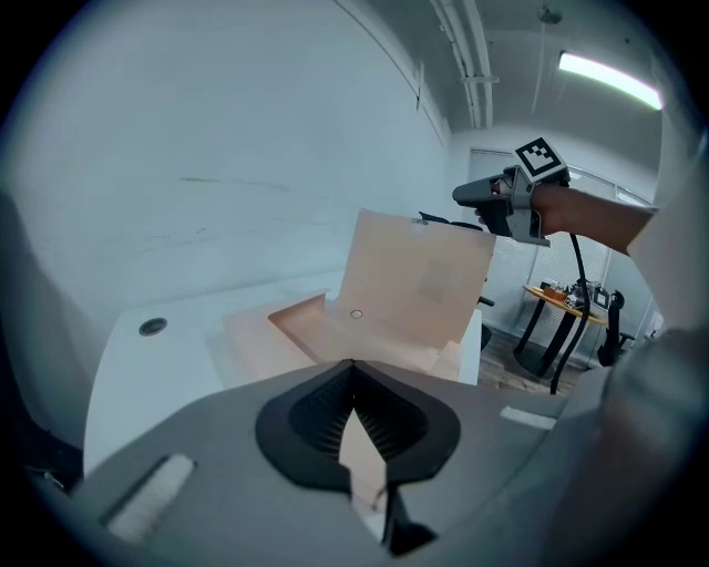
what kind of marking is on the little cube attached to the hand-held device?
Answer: it has a black and white square marker pattern, like a fiducial tag.
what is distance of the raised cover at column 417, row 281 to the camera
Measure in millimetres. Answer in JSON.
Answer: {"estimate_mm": 348}
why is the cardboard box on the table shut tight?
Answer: it isn't shut, its lid is standing open.
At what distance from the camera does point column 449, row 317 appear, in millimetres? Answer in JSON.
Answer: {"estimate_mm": 312}
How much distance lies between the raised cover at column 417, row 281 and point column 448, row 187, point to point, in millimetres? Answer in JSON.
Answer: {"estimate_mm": 2513}
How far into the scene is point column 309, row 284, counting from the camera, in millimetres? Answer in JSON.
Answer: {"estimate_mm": 585}
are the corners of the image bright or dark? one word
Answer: dark
